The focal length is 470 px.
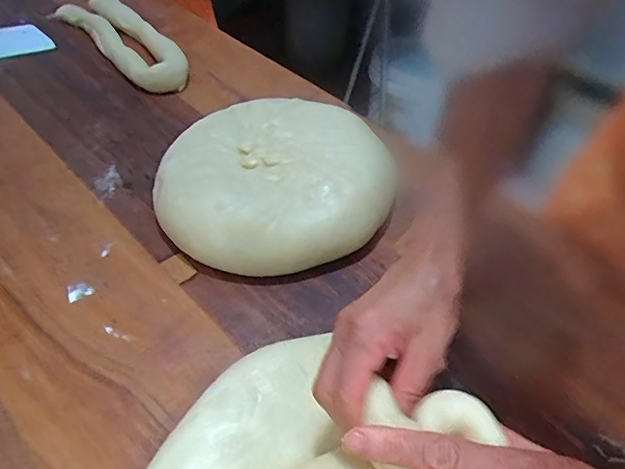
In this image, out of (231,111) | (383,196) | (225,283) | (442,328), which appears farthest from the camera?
(231,111)

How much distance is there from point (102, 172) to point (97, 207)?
66mm

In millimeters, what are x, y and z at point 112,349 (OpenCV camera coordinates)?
(-166, 95, 392)

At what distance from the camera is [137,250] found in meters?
0.47

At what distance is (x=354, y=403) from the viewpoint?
256mm

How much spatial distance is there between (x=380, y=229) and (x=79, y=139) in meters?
0.37

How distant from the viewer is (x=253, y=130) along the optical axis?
1.794 ft

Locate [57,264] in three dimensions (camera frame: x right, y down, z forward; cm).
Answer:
(-24.2, 2.8, 45.0)

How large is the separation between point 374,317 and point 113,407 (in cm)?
22.4

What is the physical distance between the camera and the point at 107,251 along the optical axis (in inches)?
18.38

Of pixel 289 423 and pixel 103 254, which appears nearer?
pixel 289 423

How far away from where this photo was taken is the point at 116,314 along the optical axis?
0.41 meters

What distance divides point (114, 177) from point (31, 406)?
266 millimetres

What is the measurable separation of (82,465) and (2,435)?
0.218 feet

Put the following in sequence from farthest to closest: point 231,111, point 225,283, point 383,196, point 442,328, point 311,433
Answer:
point 231,111
point 383,196
point 225,283
point 311,433
point 442,328

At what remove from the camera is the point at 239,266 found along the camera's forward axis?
0.44 metres

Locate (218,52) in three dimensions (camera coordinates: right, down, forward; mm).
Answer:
(-161, -312, 812)

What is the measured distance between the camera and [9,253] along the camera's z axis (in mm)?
449

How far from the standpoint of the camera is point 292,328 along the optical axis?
1.353 feet

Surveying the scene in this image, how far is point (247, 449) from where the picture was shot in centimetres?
31.6

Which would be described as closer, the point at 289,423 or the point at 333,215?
the point at 289,423

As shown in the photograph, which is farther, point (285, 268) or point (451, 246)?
point (285, 268)

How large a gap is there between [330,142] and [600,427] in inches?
14.40
